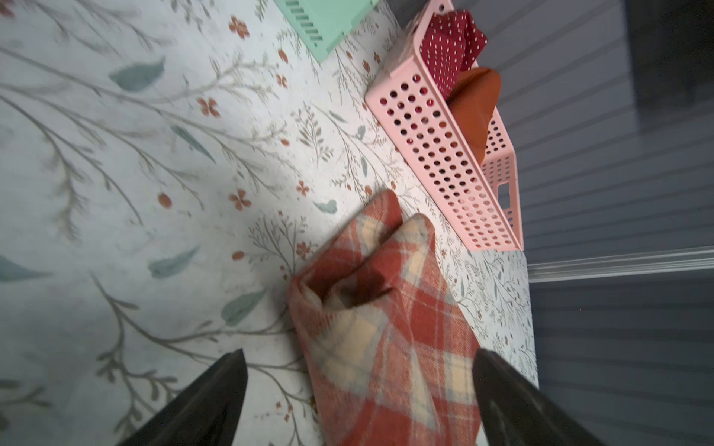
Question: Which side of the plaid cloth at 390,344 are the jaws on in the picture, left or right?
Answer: left

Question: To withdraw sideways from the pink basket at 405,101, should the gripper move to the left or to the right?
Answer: left

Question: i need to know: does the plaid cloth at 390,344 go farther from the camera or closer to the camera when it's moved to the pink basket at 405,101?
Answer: farther

